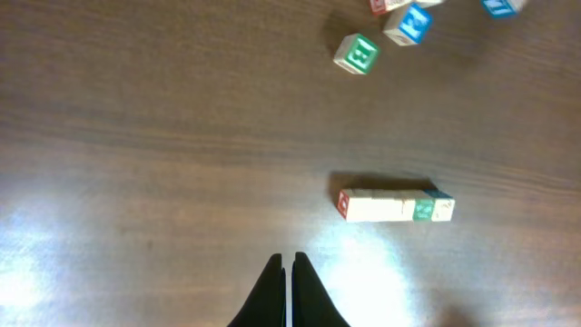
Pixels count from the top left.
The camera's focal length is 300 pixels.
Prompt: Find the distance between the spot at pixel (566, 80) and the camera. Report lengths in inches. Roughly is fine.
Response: 16 inches

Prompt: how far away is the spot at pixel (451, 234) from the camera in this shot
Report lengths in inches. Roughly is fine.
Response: 17 inches

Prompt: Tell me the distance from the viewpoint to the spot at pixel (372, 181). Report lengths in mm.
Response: 380 millimetres

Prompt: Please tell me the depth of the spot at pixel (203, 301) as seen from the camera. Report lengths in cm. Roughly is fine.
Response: 37 centimetres

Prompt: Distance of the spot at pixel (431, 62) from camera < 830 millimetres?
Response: yes

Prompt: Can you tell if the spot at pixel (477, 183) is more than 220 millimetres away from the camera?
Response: yes

